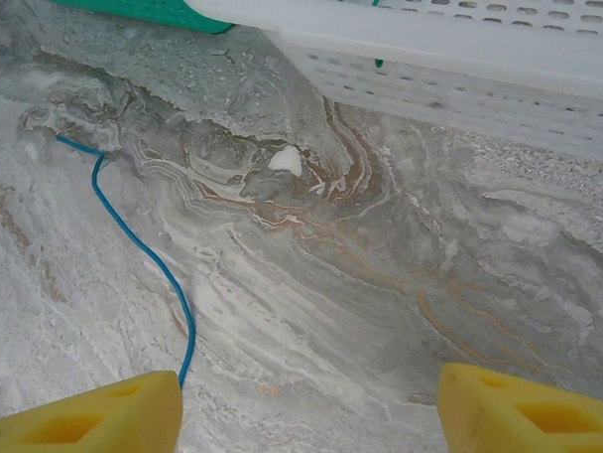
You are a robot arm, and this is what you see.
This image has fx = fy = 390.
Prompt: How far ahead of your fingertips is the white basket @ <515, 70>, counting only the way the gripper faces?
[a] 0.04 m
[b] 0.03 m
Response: [a]

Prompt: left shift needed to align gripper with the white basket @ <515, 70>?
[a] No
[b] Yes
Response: [a]

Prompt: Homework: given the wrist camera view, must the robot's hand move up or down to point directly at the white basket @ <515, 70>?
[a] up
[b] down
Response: [a]

